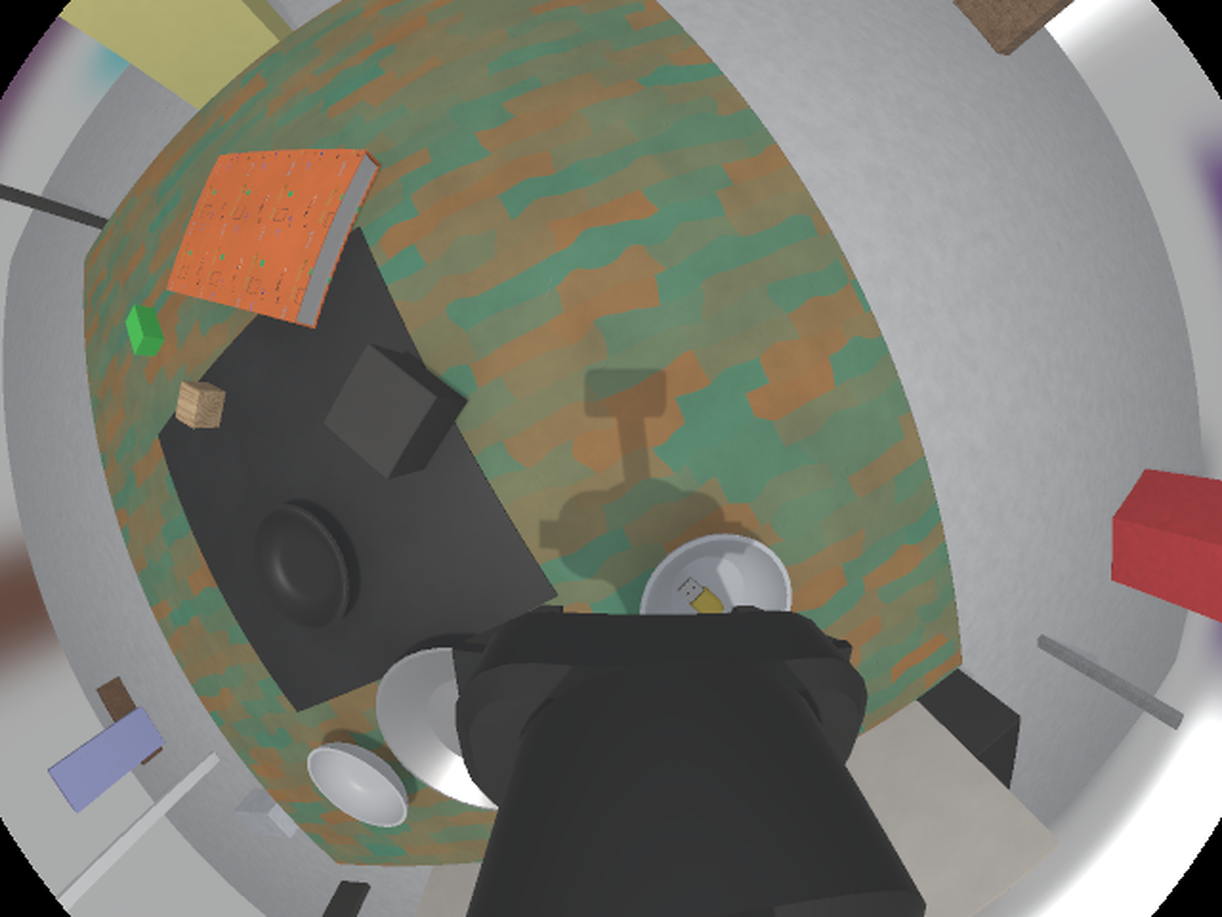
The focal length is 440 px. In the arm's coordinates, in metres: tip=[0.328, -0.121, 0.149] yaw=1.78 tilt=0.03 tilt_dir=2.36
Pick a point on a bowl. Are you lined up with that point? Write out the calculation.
Bowl: pixel (718, 575)
Where the gripper would land: (633, 536)
Offset right in the picture ≈ 0.056 m
Offset up in the picture ≈ -0.025 m
Picture right, in the arm's axes = (cos(yaw), sin(yaw)) = (cos(1.78), sin(1.78)) = (-0.208, 0.978)
Picture up, in the arm's axes = (-sin(yaw), cos(yaw)) = (-0.978, -0.208)
Move = offset right * picture right + offset up * picture up = 0.056 * (-0.208, 0.978) + (-0.025) * (-0.978, -0.208) = (0.013, 0.060) m
Target = tip + move = (0.328, -0.121) + (0.013, 0.060) = (0.341, -0.061) m
Length of the move = sqrt(0.013^2 + 0.060^2) = 0.061 m
Lined up (within 0.02 m)? 0.061 >= 0.02, so no
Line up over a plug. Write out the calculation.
Plug: pixel (701, 597)
Where the gripper would land: (633, 536)
Offset right in the picture ≈ 0.044 m
Offset up in the picture ≈ -0.036 m
Picture right, in the arm's axes = (cos(yaw), sin(yaw)) = (cos(1.78), sin(1.78)) = (-0.208, 0.978)
Picture up, in the arm's axes = (-sin(yaw), cos(yaw)) = (-0.978, -0.208)
Move = offset right * picture right + offset up * picture up = 0.044 * (-0.208, 0.978) + (-0.036) * (-0.978, -0.208) = (0.026, 0.051) m
Target = tip + move = (0.328, -0.121) + (0.026, 0.051) = (0.354, -0.070) m
Length of the move = sqrt(0.026^2 + 0.051^2) = 0.057 m
Already lined up (within 0.02 m)? 0.057 >= 0.02, so no
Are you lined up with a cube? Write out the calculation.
Cube: pixel (394, 411)
Where the gripper would land: (633, 536)
Offset right in the picture ≈ -0.128 m
Offset up in the picture ≈ 0.076 m
Picture right, in the arm's axes = (cos(yaw), sin(yaw)) = (cos(1.78), sin(1.78)) = (-0.208, 0.978)
Picture up, in the arm's axes = (-sin(yaw), cos(yaw)) = (-0.978, -0.208)
Move = offset right * picture right + offset up * picture up = -0.128 * (-0.208, 0.978) + 0.076 * (-0.978, -0.208) = (-0.048, -0.141) m
Target = tip + move = (0.328, -0.121) + (-0.048, -0.141) = (0.280, -0.262) m
Length of the move = sqrt((-0.048)^2 + (-0.141)^2) = 0.149 m
Lined up (within 0.02 m)? 0.149 >= 0.02, so no
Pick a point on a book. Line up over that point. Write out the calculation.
Book: pixel (273, 230)
Where the gripper would land: (633, 536)
Offset right in the picture ≈ -0.264 m
Offset up in the picture ≈ 0.215 m
Picture right, in the arm's axes = (cos(yaw), sin(yaw)) = (cos(1.78), sin(1.78)) = (-0.208, 0.978)
Picture up, in the arm's axes = (-sin(yaw), cos(yaw)) = (-0.978, -0.208)
Move = offset right * picture right + offset up * picture up = -0.264 * (-0.208, 0.978) + 0.215 * (-0.978, -0.208) = (-0.155, -0.303) m
Target = tip + move = (0.328, -0.121) + (-0.155, -0.303) = (0.173, -0.424) m
Length of the move = sqrt((-0.155)^2 + (-0.303)^2) = 0.340 m
Already lined up (within 0.02 m)? 0.340 >= 0.02, so no
